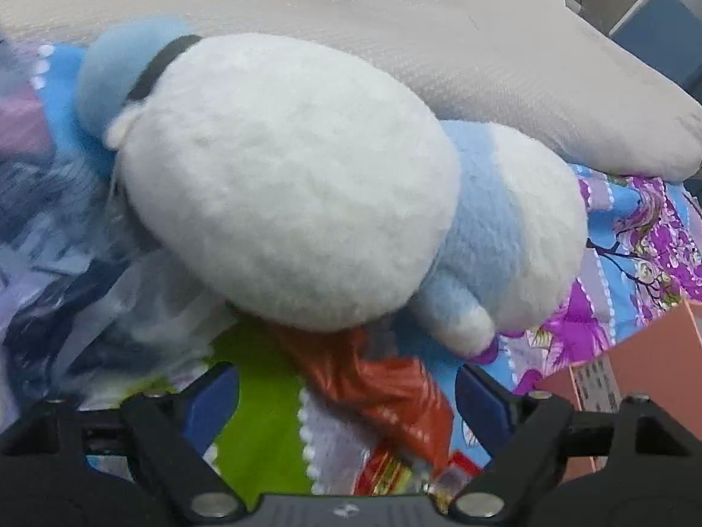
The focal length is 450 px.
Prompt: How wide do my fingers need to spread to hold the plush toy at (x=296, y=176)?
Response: ~10.2 centimetres

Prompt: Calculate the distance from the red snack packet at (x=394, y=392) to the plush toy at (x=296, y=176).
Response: ~10.7 centimetres

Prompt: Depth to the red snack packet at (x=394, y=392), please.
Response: ~19.1 centimetres

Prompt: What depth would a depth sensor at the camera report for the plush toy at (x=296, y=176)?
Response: ~13.0 centimetres

